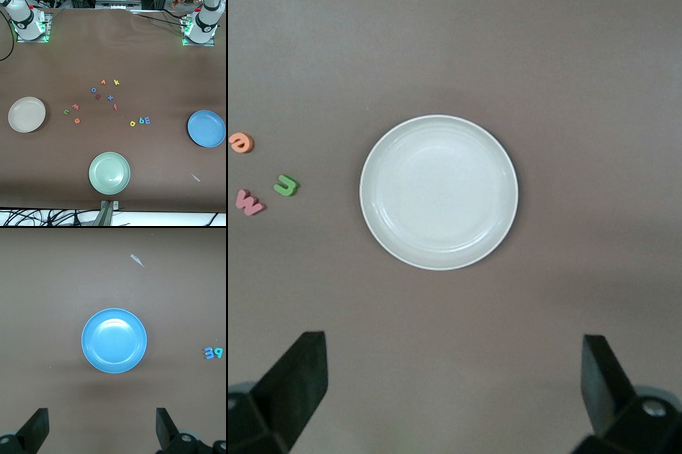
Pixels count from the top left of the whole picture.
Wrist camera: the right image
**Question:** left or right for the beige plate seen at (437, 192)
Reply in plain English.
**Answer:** The beige plate seen at (437, 192)? left.

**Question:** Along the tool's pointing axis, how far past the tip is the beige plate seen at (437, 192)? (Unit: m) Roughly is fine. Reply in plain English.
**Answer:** Estimated 0.41 metres.

